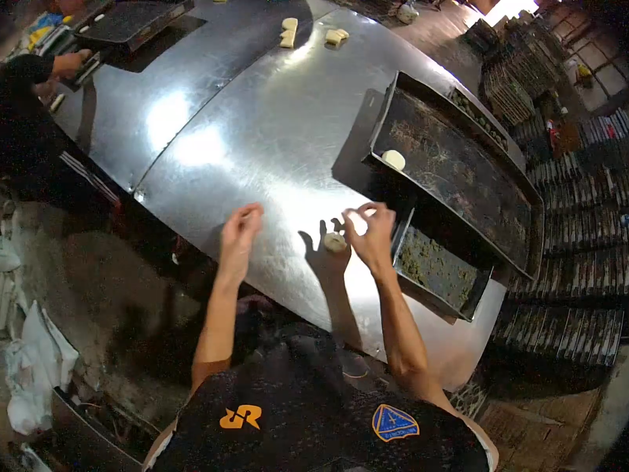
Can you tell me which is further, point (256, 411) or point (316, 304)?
point (316, 304)

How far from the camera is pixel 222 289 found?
38.5 centimetres

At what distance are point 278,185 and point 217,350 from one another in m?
0.401

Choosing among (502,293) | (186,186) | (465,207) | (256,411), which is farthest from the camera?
(502,293)

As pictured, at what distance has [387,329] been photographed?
0.422 metres

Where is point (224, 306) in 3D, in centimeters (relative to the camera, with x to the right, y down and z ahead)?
(-15.7, 12.2, 39.0)

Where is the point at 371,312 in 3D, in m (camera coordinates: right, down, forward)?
(0.150, 0.198, 0.596)

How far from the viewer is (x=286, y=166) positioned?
593mm

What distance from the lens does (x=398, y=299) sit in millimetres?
421

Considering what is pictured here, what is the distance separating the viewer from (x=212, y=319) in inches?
15.00

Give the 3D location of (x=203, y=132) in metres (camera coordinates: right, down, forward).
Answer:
(-0.301, -0.286, 0.568)

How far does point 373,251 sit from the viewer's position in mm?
439

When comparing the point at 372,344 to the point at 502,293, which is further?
the point at 502,293

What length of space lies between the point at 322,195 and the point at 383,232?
0.203m

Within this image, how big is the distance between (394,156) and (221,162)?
43.6 centimetres

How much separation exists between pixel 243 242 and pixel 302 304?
23.2 cm

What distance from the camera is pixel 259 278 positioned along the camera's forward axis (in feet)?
1.793

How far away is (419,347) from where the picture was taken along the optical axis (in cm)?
39.0

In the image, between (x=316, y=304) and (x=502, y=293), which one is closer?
(x=316, y=304)

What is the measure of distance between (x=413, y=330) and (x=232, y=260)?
0.353 m

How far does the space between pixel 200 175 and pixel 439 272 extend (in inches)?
27.93

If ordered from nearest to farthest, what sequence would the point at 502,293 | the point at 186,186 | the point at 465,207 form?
the point at 186,186 → the point at 465,207 → the point at 502,293

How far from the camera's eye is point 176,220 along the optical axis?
0.523 meters
